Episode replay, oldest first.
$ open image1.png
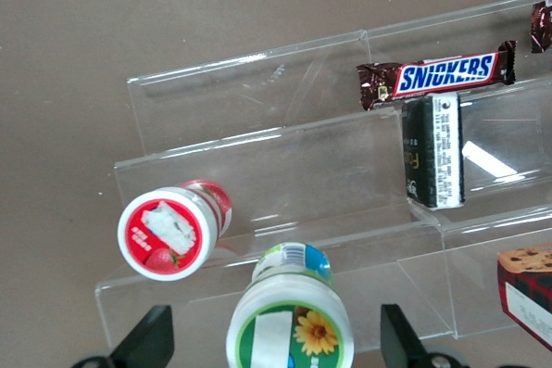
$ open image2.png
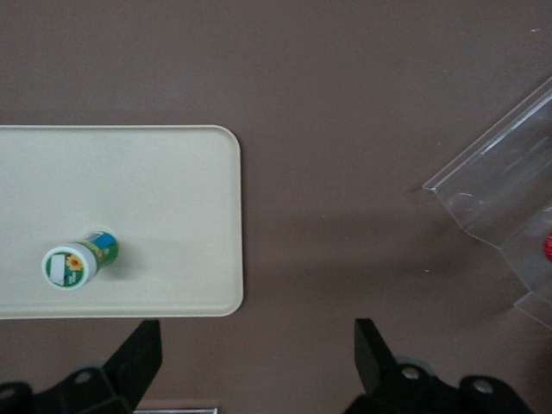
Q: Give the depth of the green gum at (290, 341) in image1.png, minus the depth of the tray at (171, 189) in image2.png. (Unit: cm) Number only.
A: -30.6
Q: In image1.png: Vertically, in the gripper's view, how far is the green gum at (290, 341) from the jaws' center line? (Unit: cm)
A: down 1.1
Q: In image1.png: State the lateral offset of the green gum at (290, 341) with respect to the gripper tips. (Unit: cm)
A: right 0.5
